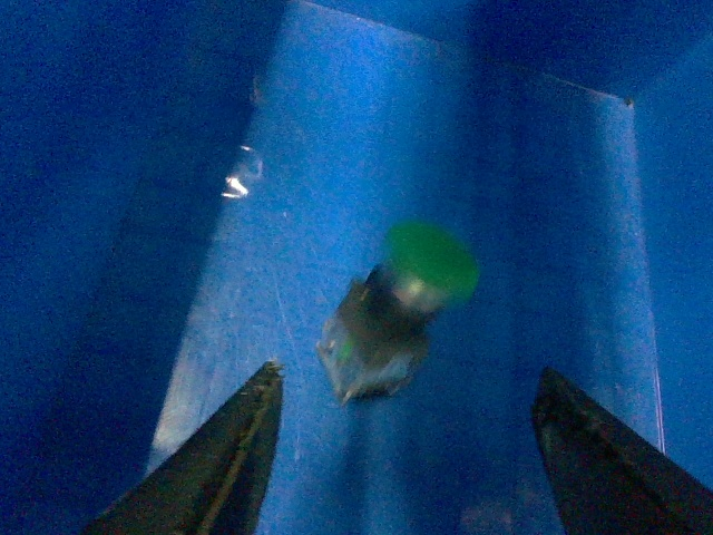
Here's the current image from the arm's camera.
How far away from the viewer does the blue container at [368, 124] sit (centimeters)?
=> 28.0
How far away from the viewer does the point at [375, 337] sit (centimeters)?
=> 17.1
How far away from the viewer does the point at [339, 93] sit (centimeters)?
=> 28.2
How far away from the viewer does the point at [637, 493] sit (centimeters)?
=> 6.9
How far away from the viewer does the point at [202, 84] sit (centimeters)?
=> 27.2
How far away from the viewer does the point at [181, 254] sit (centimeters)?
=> 22.9
